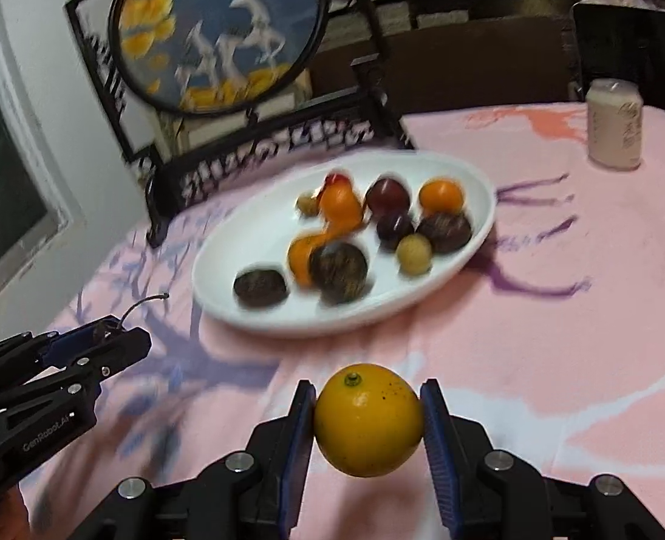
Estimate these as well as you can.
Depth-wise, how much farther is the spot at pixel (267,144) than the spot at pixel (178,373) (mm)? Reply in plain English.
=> It's 250 mm farther away.
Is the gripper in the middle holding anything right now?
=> Yes, it is holding a round yellow-orange citrus fruit between its two jaws.
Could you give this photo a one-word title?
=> Fruit
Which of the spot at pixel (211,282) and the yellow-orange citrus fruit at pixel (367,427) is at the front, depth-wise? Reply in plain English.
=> The yellow-orange citrus fruit at pixel (367,427), it seems.
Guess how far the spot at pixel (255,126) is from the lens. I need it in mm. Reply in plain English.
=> 489 mm or so.
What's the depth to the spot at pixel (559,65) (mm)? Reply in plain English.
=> About 817 mm.
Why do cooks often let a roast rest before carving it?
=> To help it keep its juices
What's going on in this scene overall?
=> A black gripper holds a round citrus fruit above a table covered with a pink patterned cloth. Behind it is a white plate of assorted small fruits, with a dark ornamental frame holding a round picture and a pale can nearby. Another black gripper reaches in from the left.
